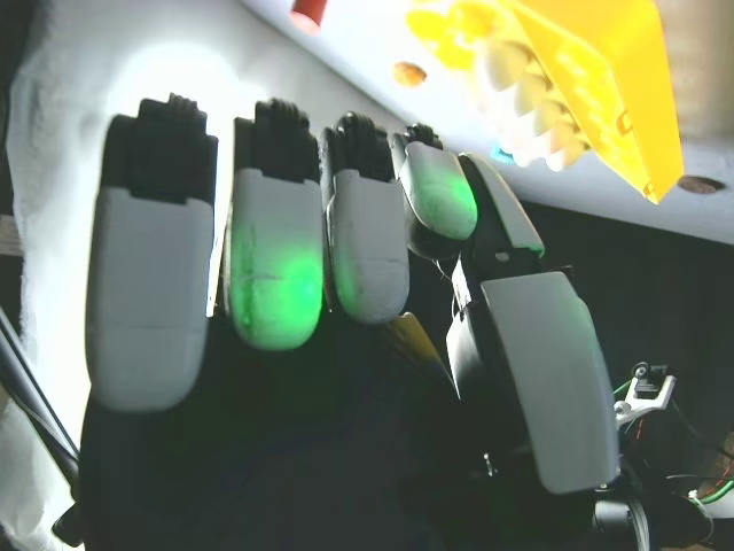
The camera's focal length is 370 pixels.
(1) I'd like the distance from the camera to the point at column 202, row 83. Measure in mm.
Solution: 436 mm.
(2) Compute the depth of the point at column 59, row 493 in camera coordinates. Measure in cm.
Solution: 40.5 cm.
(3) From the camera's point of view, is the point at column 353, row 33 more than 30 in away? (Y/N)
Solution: N.
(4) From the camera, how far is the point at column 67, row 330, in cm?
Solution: 41.2 cm.
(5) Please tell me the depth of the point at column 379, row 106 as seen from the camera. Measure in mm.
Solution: 589 mm.
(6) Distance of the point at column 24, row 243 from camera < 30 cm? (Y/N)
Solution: N.
